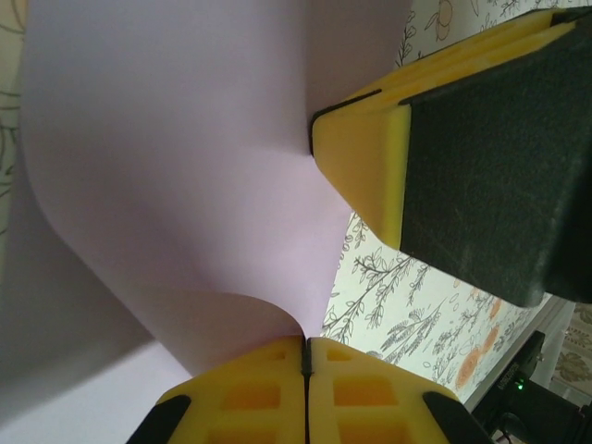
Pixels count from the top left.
> Estimate how far the spot at (252, 225) lies from the spot at (293, 148) in the physical scene. Tell me briefly.
Close to 2.6 cm.
> the spot at (252, 225) vs the spot at (538, 101), which is further away
Tell me briefly.
The spot at (252, 225) is further away.
> Find out if the spot at (52, 407) is farther than 20 cm from the camera
nope
> Which of these two is further from the camera: the spot at (444, 189), the spot at (293, 148)? Tell me briefly.
The spot at (293, 148) is more distant.
> depth of the spot at (474, 147)
Tell me briefly.
The spot at (474, 147) sits about 6.9 cm away.
